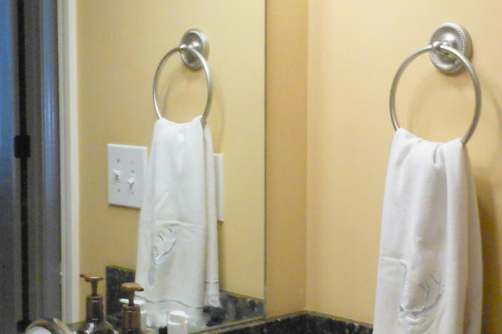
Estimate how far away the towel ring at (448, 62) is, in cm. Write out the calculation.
Opposite edges: (462, 26), (462, 144)
True size: about 16.9 cm
Apparent size = 144 - 26 = 118 px
Focal length: about 1120 px
Depth = focal length * true size / apparent size = 1120 * 16.9 / 118 = 160.4 cm
